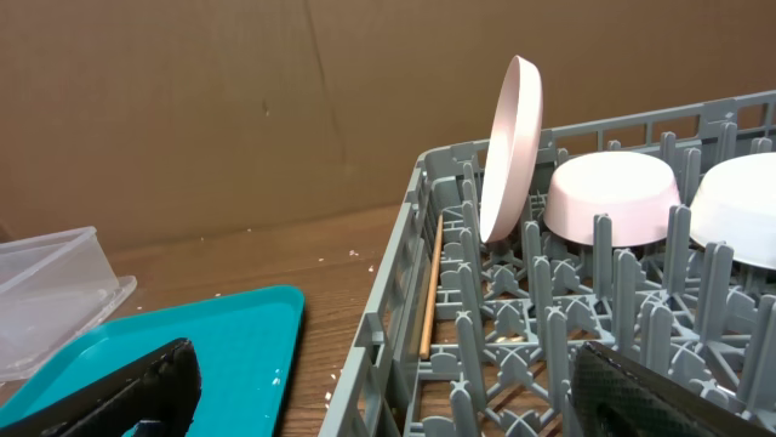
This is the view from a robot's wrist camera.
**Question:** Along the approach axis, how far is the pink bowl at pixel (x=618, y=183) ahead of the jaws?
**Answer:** About 24.7 cm.

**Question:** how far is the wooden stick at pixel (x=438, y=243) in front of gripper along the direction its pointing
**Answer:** It's 33.5 cm.

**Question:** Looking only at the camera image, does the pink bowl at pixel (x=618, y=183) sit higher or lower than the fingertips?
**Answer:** In the camera image, the pink bowl at pixel (x=618, y=183) appears higher than the fingertips.

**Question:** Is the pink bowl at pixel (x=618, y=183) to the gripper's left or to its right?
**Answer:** Hmm, right.

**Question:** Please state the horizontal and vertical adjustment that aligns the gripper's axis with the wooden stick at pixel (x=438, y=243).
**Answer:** It's 6.0 cm to the right and 14.8 cm down in the gripper's frame.

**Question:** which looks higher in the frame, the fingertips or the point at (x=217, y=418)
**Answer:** In the frame, the fingertips appear higher than the point at (x=217, y=418).

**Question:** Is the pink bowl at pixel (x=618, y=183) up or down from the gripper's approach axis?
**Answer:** In gripper coordinates, the vertical direction toward the pink bowl at pixel (x=618, y=183) is down.

